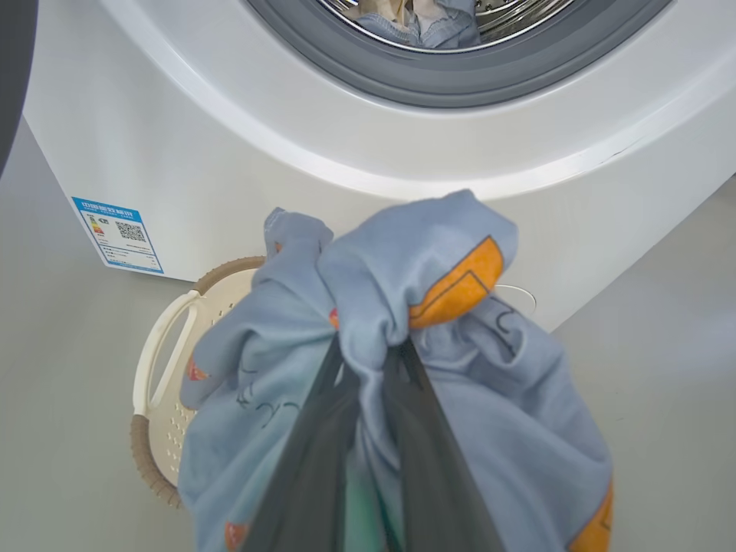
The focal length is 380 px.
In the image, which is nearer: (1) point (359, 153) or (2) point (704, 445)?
(1) point (359, 153)

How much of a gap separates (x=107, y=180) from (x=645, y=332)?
0.756m

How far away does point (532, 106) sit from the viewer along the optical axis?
0.276m

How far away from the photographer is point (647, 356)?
1.845ft

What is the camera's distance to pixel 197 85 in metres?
0.271

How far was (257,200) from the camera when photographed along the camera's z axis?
34.8 cm

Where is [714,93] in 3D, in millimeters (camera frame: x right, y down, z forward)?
(241, -127, 239)

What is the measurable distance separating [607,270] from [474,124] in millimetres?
230

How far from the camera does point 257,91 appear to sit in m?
0.282

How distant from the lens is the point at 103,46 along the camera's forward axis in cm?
24.3

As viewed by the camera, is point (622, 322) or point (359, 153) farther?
point (622, 322)

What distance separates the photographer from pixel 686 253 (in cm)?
75.3

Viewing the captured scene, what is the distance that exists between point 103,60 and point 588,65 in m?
0.336

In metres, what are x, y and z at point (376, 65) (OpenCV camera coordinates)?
(0.006, -0.152, 0.265)

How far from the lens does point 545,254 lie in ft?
1.239

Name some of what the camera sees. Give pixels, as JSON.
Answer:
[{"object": "clothes", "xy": [429, 268]}]

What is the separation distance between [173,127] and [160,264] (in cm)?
19.7

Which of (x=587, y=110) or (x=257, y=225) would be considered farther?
(x=257, y=225)
